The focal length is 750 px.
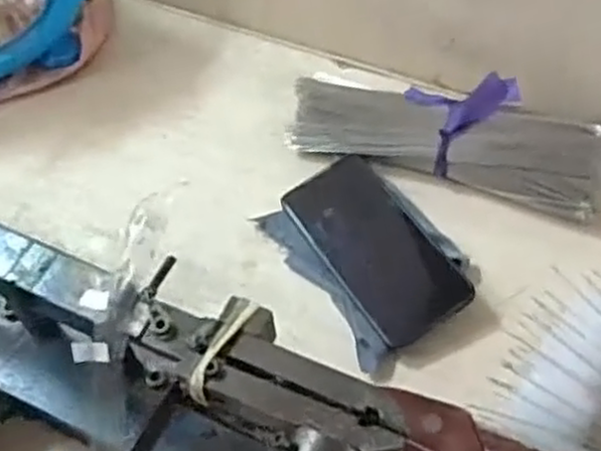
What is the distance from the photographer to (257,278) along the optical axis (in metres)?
0.59

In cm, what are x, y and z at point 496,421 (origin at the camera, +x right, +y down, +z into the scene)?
(12.7, 12.7, 48.8)

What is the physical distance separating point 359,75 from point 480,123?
0.14m

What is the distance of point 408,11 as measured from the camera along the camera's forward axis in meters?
0.65

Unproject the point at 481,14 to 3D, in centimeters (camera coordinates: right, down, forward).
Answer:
(14.6, -17.0, 60.6)

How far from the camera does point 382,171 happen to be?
63.5cm

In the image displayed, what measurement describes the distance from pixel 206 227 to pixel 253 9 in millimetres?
241

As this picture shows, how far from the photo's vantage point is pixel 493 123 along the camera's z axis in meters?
0.59

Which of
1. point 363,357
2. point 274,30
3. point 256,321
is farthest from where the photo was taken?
point 274,30

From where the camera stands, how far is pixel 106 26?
73.9 centimetres

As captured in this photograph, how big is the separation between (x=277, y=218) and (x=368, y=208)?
0.07 metres

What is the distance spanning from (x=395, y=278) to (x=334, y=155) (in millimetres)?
128

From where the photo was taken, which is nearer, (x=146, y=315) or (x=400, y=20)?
(x=146, y=315)

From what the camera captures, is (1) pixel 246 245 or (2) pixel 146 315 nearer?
(2) pixel 146 315

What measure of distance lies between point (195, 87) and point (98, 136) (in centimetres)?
10.1

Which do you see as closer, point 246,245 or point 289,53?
point 246,245

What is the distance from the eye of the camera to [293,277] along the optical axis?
584 mm

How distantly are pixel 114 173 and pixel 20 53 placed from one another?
0.16 metres

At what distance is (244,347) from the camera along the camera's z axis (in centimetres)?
38.4

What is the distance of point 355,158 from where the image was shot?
0.62 metres

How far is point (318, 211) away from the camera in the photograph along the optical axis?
605 mm

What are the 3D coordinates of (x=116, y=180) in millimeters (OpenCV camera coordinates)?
(-161, -39, 656)

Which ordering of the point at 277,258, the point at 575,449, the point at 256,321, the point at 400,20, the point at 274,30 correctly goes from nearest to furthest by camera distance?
1. the point at 256,321
2. the point at 575,449
3. the point at 277,258
4. the point at 400,20
5. the point at 274,30
